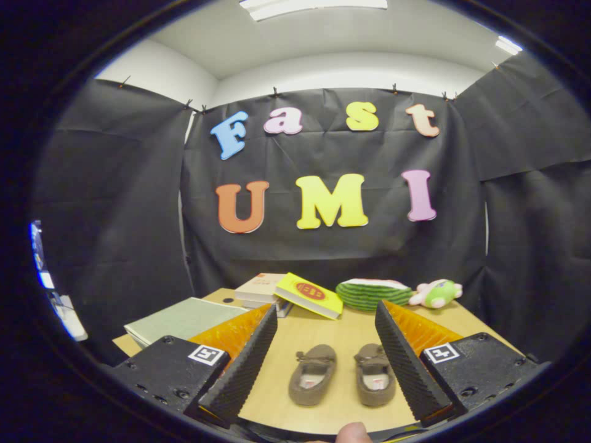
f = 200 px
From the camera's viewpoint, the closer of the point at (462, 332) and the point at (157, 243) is the point at (462, 332).
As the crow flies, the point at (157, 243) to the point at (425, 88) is 206.5 cm.
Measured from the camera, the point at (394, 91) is 91.1 cm away.
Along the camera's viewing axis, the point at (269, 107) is 111.6 cm out.
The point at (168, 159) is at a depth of 108.6 cm.
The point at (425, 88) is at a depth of 87.2 cm.
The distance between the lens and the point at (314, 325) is 58.6 cm.
